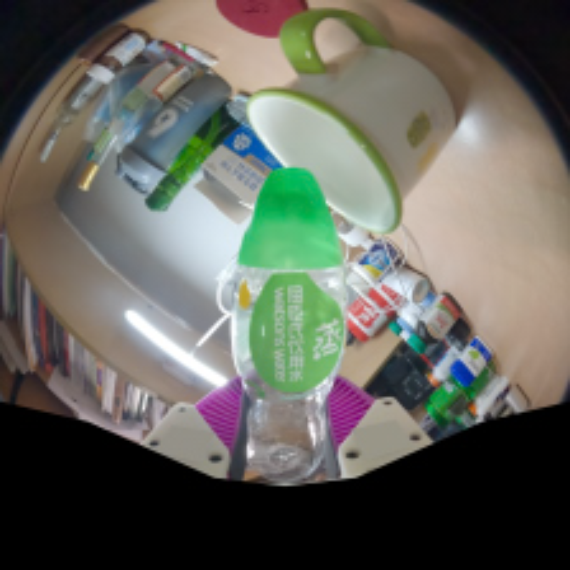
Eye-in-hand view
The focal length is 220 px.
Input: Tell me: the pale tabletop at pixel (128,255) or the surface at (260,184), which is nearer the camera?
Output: the surface at (260,184)
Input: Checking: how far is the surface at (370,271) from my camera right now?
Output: about 0.372 m
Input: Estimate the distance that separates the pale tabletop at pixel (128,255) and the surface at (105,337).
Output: about 0.355 m
